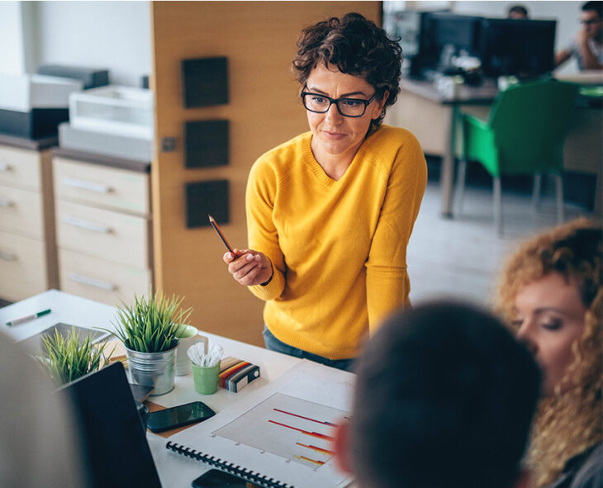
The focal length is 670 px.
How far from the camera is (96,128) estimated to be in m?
2.96

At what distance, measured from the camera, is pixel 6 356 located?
68cm

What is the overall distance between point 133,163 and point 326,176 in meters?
1.44

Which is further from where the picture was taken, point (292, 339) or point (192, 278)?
point (192, 278)

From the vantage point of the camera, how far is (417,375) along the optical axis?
0.50 metres

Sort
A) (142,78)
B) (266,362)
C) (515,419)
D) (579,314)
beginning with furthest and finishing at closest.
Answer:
(142,78) > (266,362) > (579,314) > (515,419)

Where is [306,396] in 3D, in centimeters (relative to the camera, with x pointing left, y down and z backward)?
(-1, 31, -134)

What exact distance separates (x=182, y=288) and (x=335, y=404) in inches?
56.4

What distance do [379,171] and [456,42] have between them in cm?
434

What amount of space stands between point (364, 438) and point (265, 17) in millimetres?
2178

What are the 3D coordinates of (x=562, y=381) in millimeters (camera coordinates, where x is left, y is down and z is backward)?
(-363, 192, -930)

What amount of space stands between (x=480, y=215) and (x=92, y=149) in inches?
119

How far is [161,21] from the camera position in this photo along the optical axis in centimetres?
233

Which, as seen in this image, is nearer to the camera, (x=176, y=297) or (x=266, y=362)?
(x=266, y=362)

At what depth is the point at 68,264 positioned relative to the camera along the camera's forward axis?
10.2 ft

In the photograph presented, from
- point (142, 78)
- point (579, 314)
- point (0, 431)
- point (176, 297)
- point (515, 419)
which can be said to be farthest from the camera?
point (142, 78)

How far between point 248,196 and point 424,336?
42.6 inches

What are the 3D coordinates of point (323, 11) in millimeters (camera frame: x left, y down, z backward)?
(-82, -868, -2494)

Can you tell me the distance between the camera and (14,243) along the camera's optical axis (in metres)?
3.24

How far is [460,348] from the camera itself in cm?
50

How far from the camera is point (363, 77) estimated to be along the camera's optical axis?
1399 millimetres

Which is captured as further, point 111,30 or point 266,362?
point 111,30

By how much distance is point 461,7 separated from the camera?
7.97m
